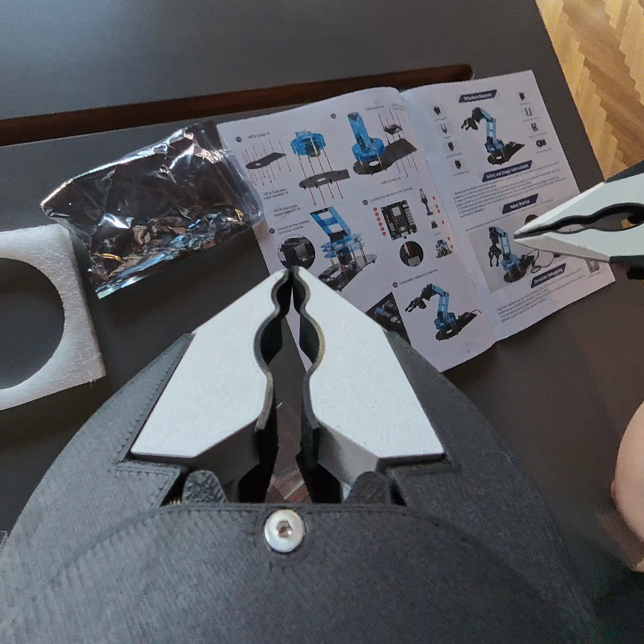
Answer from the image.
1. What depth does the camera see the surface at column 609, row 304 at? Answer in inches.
Roughly 17.3 in.
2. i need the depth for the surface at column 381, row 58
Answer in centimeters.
The surface at column 381, row 58 sits about 34.6 cm away.
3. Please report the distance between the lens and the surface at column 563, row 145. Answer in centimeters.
43.5 cm or so.
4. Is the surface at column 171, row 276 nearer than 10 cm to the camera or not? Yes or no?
No.
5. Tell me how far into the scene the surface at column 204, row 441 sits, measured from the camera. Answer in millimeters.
Roughly 67 mm.
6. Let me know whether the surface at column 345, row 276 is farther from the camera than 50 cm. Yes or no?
No.
